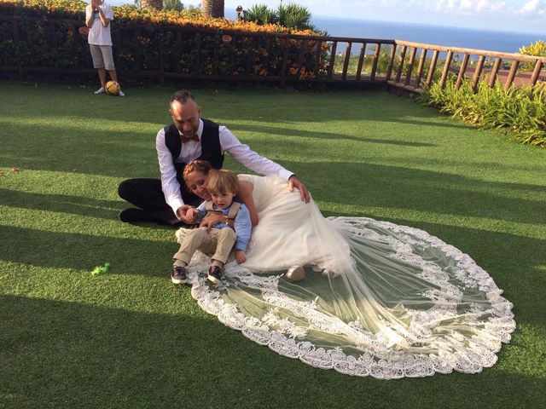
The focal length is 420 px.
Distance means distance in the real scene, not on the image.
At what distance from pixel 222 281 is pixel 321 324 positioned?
692 millimetres

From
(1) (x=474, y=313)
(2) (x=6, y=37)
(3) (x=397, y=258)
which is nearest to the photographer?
(1) (x=474, y=313)

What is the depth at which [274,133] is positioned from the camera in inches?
243

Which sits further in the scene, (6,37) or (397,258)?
(6,37)

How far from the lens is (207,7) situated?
476 inches

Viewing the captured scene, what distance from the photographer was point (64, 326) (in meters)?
2.18

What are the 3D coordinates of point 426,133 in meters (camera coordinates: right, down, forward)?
(2.52, -1.17, 6.84)

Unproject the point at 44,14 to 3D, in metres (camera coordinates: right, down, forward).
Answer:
(-4.08, -3.41, 7.48)

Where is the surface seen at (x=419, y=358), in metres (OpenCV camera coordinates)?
(0.75, 0.79, 2.14)

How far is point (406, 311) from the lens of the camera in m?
2.48

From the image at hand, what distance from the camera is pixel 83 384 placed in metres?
1.86

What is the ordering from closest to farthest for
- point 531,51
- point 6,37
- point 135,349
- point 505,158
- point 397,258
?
point 135,349 → point 397,258 → point 505,158 → point 6,37 → point 531,51

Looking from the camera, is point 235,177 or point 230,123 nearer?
point 235,177

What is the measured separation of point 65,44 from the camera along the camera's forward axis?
7676 mm

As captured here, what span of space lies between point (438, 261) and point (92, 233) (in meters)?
2.57

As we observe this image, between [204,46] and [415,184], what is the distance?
223 inches

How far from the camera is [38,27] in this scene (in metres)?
7.48

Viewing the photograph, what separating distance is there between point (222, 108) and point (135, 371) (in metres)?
5.96

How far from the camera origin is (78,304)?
7.72ft

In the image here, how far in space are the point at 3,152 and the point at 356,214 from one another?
12.5ft

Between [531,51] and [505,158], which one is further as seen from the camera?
[531,51]

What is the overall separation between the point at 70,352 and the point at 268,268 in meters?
1.22

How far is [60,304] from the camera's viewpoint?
2.33 m
